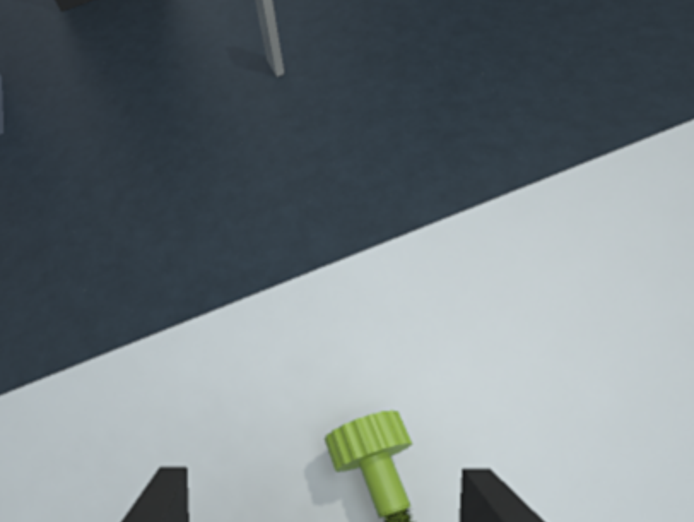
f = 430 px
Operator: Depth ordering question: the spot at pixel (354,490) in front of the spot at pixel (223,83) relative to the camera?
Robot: Yes
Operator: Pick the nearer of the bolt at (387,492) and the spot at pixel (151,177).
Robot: bolt at (387,492)
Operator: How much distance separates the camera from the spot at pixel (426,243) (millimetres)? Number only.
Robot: 359
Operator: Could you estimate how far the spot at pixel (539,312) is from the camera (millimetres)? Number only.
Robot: 325
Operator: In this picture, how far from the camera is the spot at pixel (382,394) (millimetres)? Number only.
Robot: 293
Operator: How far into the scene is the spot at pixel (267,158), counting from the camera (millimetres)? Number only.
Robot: 1672
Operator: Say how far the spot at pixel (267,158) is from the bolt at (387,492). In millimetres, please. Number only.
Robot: 1565
